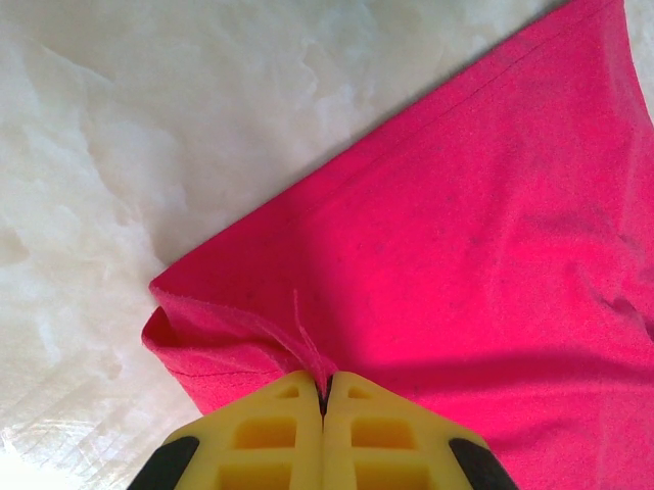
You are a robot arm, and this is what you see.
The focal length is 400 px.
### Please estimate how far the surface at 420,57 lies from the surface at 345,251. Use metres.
0.105 metres

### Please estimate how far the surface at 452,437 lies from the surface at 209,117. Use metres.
0.144 metres

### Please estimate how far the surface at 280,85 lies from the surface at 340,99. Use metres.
0.029 metres

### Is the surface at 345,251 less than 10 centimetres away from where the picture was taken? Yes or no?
no

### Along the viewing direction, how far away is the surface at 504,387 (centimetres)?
23.9 centimetres

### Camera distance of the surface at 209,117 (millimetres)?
161 millimetres

